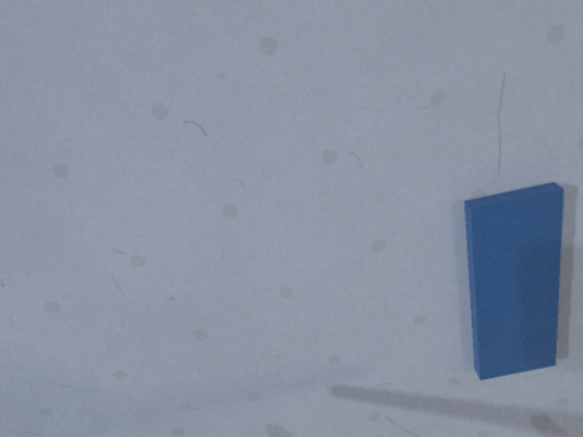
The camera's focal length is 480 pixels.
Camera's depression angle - 65°
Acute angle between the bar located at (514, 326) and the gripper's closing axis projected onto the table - 81°
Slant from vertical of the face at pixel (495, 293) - 90°
